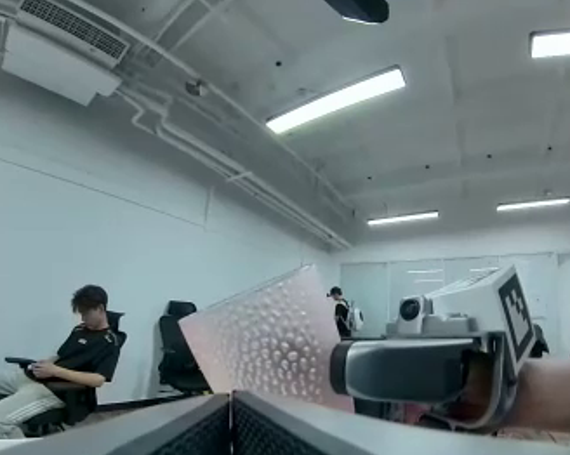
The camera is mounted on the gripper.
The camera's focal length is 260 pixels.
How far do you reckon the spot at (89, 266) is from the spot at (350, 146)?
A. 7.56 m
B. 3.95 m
B.
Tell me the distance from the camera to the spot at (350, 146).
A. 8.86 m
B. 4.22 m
B.
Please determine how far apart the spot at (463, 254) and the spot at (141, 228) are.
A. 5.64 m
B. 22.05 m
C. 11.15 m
A.
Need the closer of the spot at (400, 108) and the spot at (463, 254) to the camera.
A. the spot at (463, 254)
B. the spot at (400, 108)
B.
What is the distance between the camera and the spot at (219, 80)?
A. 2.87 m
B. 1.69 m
A.
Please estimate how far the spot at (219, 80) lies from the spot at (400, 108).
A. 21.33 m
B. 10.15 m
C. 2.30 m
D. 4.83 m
C.
